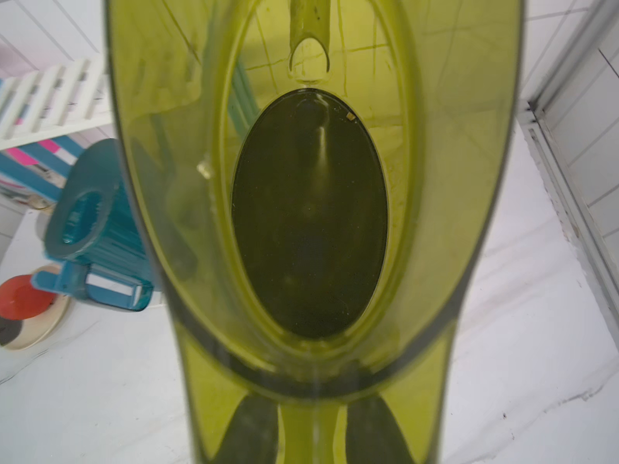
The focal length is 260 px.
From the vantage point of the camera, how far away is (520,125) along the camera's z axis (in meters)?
0.498

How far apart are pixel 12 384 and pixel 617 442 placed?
2.920 feet

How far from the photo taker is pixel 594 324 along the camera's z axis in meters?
0.342

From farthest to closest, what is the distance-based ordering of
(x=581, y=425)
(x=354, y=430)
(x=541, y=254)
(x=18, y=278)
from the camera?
(x=18, y=278), (x=541, y=254), (x=581, y=425), (x=354, y=430)

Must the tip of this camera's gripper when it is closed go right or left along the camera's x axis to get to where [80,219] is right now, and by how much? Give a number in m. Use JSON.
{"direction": "left", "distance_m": 0.301}

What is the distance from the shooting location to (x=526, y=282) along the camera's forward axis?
377 mm

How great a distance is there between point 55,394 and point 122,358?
0.390 ft

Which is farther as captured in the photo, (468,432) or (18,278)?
(18,278)

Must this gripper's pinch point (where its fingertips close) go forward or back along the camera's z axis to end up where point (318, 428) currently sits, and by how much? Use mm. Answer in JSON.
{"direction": "back", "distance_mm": 36}

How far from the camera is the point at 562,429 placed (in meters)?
0.308

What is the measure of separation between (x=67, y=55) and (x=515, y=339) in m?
0.798

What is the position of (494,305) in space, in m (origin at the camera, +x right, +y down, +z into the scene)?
(0.269, 0.100, 0.373)

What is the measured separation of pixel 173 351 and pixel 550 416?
0.535 m

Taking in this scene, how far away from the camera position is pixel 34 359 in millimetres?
472

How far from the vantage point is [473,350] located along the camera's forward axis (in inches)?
14.01

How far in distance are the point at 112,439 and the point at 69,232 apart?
0.972 ft

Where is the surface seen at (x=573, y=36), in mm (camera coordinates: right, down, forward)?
(425, -293, 410)

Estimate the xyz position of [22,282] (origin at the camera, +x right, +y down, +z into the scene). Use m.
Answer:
(-0.531, 0.088, 0.490)

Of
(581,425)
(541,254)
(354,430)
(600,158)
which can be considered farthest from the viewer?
(600,158)

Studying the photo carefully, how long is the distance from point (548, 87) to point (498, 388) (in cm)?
50.5

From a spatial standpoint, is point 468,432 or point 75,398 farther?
point 75,398

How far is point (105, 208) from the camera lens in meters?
0.329

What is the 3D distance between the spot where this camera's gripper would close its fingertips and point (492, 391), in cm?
36.6

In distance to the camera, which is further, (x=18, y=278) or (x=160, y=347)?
(x=18, y=278)

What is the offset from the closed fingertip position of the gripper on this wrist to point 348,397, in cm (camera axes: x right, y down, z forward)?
(2.1, 4.2, 6.0)

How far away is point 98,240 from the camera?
1.076 ft

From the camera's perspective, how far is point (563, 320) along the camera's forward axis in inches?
13.80
